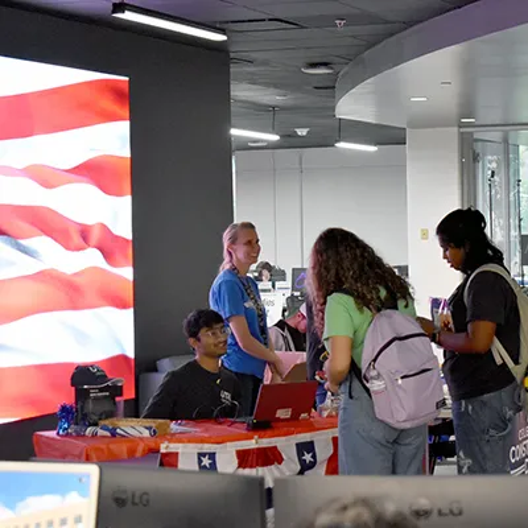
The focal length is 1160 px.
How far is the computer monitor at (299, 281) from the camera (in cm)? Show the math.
Edge pixels: (299, 267), (298, 292)
Real span ≈ 38.6 cm
Apparent span = √((299 - 298)² + (292 - 267)²) = 25 px
Depth = focal length · real span / apparent span = 1160 · 38.6 / 25 = 1791.0 cm
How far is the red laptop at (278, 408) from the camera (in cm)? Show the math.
Edge pixels: (248, 426), (316, 382)
Real span ≈ 33.7 cm
Apparent span = √((316 - 248)² + (426 - 382)²) = 81 px
Depth = focal length · real span / apparent span = 1160 · 33.7 / 81 = 482.6 cm
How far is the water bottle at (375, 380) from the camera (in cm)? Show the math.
Edge pixels: (370, 367), (379, 392)
Real span ≈ 9.4 cm
Apparent span = √((379 - 370)² + (392 - 367)²) = 27 px
Depth = focal length · real span / apparent span = 1160 · 9.4 / 27 = 403.9 cm
